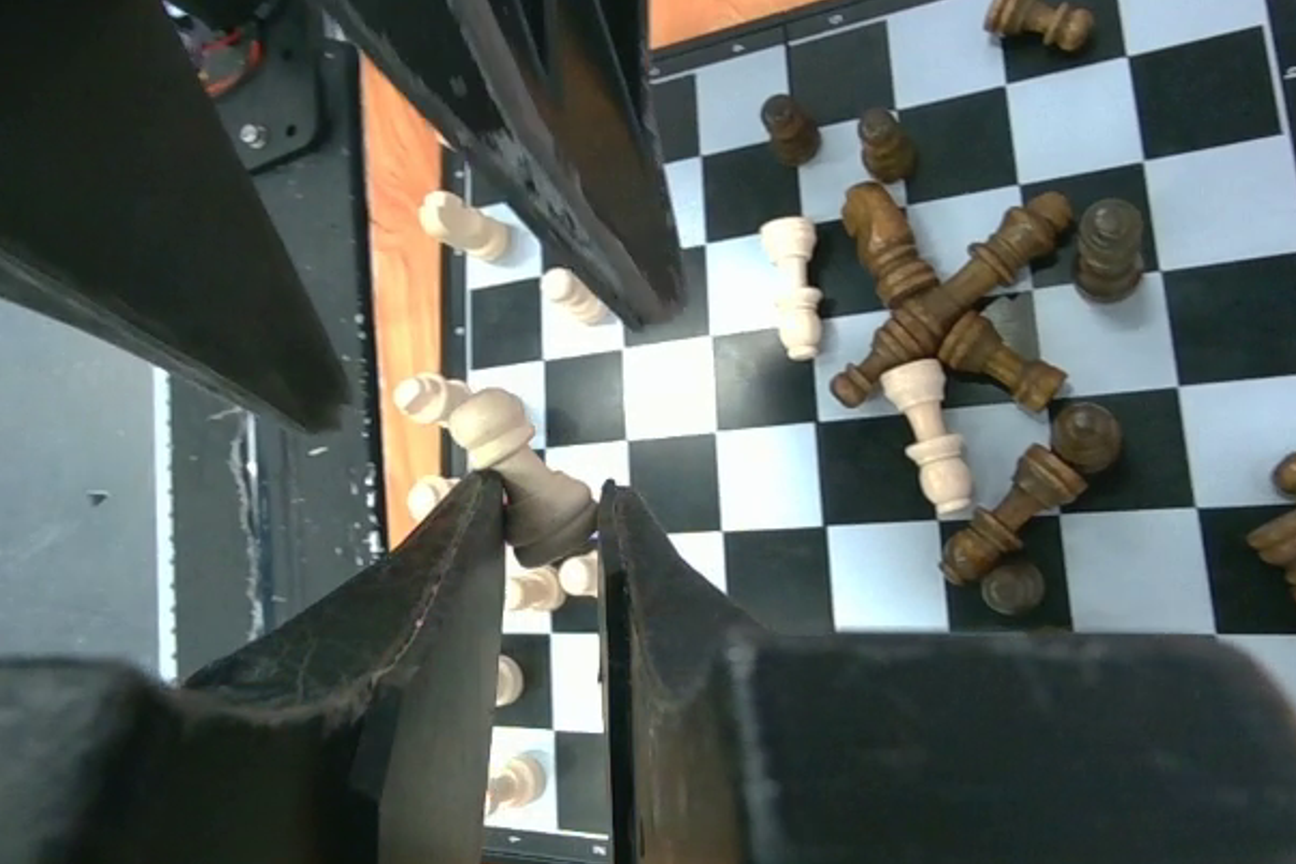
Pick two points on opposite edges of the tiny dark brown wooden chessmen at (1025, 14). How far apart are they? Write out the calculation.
Real span ≈ 2.7 cm
Edge pixels: (994, 0), (1084, 41)
Span in the image = √((1084 − 994)² + (41 − 0)²) = 99 px
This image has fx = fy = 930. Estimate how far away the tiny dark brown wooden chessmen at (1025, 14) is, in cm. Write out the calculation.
Distance = focal length × real span / span in the image = 930 × 2.7 / 99 = 25.4 cm
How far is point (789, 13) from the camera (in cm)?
30.8
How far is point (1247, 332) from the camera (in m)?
0.235
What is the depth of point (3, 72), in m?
0.126
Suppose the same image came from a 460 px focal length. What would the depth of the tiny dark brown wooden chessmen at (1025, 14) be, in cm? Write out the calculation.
Distance = focal length × real span / span in the image = 460 × 2.7 / 99 = 12.5 cm
